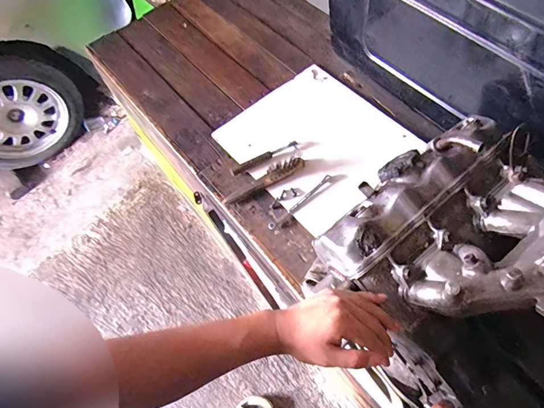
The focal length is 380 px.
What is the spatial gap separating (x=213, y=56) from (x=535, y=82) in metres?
0.863

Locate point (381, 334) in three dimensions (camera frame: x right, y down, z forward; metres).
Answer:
(0.127, 0.151, 0.429)

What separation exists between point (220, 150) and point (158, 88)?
0.379 metres

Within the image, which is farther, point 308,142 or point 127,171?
point 127,171

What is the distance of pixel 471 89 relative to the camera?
88.6 centimetres

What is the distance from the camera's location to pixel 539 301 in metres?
0.379

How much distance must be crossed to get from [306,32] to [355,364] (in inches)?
40.21

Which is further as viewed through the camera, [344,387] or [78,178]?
[78,178]

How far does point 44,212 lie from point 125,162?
41.3 centimetres

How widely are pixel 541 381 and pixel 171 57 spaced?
4.040 feet

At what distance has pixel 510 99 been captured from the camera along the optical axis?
0.694 metres

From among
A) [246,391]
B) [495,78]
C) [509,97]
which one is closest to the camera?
[509,97]

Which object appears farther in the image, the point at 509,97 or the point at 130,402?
the point at 509,97

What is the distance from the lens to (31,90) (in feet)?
5.410

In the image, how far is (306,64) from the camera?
104.7 centimetres

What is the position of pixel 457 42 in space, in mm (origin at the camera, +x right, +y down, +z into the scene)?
(429, -373, 846)

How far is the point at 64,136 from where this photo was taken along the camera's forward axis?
6.277 ft

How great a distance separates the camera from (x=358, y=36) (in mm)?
949

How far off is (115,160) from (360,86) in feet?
4.265

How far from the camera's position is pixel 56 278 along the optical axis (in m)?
1.533

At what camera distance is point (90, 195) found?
1815 millimetres

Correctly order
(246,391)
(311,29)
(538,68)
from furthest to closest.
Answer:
(246,391)
(311,29)
(538,68)

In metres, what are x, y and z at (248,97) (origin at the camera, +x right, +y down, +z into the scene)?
(-0.060, -0.284, 1.019)
